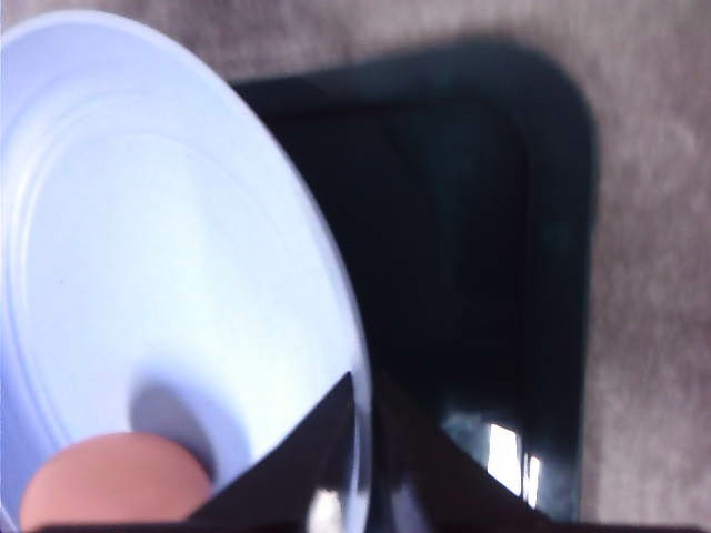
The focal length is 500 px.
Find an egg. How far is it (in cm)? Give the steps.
Pixel: (117, 478)
Opposite edges: (27, 484), (206, 473)
Apparent size = sqrt((206 - 27)^2 + (484 - 473)^2) = 179 px
Physical size: about 5.7 cm
Distance = focal length * physical size / apparent size = 500 * 5.7 / 179 = 15.9 cm
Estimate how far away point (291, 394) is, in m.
0.145
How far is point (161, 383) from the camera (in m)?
0.178
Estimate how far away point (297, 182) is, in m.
0.128
